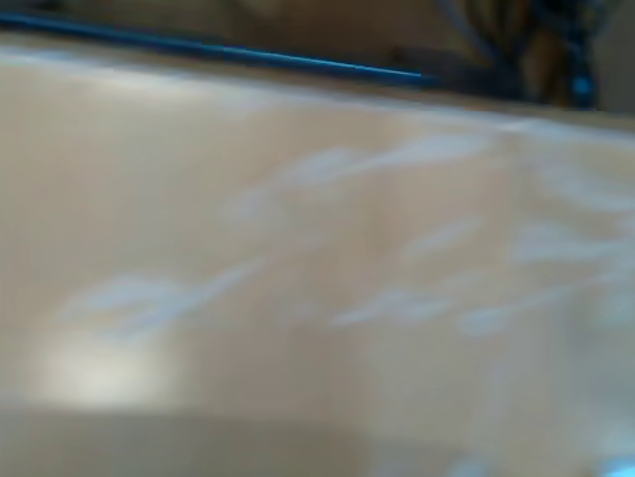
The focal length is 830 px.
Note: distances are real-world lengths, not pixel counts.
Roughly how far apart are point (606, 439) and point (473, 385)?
0.054 metres

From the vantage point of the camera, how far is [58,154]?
273 millimetres

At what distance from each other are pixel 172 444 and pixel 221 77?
134 mm

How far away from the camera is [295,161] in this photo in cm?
27.7

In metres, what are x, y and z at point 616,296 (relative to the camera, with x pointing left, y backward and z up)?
(-0.103, -0.293, -0.020)

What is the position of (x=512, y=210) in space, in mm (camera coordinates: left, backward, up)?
(-65, -283, 9)

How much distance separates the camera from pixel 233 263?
11.27 inches

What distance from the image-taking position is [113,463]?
30.6 cm

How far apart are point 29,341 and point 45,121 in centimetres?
7.8

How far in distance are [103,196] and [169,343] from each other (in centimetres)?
5.7

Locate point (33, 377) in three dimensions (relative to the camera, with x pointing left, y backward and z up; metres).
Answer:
(0.100, -0.296, -0.049)

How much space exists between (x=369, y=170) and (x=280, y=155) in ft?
0.099

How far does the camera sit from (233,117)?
272 millimetres

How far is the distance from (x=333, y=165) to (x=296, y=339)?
0.064 m

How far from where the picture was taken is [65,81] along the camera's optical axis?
0.266 meters

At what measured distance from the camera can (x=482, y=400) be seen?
304 mm

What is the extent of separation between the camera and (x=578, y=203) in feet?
0.927

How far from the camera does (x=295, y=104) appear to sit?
271mm
